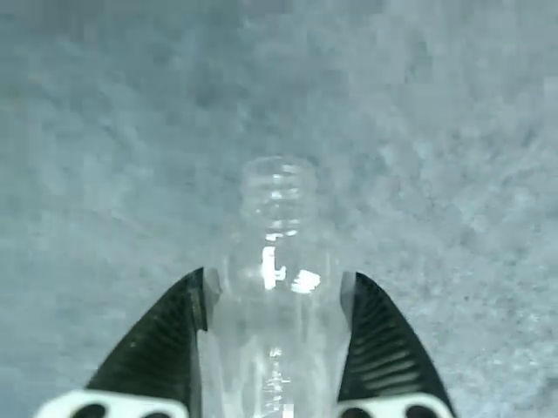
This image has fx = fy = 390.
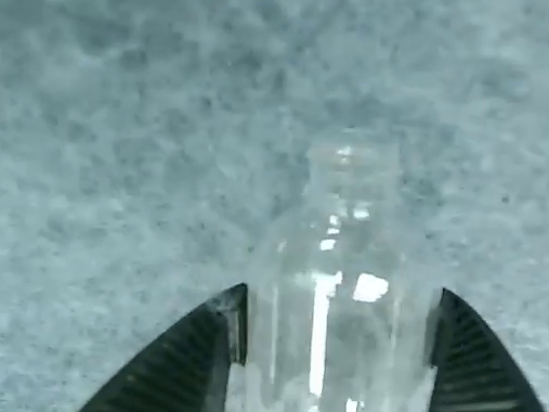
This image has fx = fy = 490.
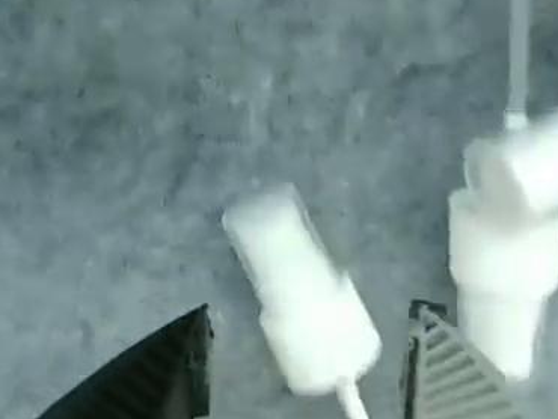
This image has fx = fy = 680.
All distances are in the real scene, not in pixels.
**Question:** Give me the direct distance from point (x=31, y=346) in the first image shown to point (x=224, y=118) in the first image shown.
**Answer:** 14.0 cm

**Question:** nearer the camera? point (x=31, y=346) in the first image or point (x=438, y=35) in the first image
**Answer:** Point (x=438, y=35) in the first image

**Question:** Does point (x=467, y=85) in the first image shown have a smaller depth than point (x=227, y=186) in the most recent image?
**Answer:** Yep

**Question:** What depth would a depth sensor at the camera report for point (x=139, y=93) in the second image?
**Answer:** 11.4 cm

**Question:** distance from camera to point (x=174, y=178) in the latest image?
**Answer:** 15.1 cm

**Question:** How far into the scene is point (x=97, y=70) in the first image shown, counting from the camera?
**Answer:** 13.0 cm

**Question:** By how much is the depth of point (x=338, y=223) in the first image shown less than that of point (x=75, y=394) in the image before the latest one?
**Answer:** 2.3 cm

